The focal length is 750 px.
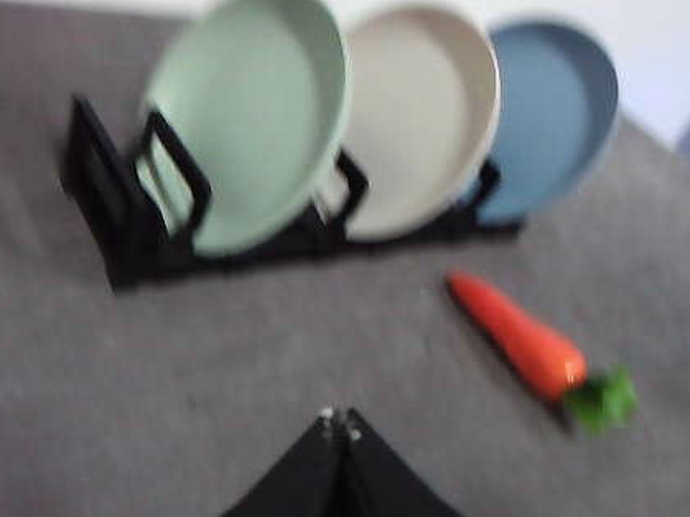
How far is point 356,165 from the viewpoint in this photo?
1.887 feet

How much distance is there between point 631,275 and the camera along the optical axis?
0.745m

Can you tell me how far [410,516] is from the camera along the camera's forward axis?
9.1 cm

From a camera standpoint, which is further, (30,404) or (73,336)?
(73,336)

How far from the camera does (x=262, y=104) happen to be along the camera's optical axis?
54.1 cm

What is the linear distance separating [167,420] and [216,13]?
302mm

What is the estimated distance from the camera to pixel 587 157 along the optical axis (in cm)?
63.8

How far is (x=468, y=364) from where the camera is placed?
560 mm

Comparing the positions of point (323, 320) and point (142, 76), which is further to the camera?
point (142, 76)

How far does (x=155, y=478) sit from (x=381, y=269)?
27.4cm

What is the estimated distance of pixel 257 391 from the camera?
1.540ft

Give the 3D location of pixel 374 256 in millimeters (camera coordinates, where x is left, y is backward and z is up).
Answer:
(-25, -626, 2)

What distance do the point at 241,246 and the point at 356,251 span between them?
11.1 centimetres

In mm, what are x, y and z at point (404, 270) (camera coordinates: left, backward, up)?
(-49, -623, -10)

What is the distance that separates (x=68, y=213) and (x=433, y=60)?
0.303 meters

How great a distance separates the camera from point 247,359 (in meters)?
0.488

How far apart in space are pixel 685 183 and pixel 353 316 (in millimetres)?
610

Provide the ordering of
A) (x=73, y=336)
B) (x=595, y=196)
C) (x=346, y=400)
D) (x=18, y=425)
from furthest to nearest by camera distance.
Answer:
(x=595, y=196) → (x=346, y=400) → (x=73, y=336) → (x=18, y=425)

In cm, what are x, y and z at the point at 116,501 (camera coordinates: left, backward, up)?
(11.9, -38.4, -12.6)

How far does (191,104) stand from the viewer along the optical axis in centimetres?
56.7

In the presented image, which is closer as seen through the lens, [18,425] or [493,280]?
[18,425]

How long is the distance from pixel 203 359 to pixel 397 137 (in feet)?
0.795

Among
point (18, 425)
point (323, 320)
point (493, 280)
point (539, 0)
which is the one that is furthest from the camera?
point (539, 0)
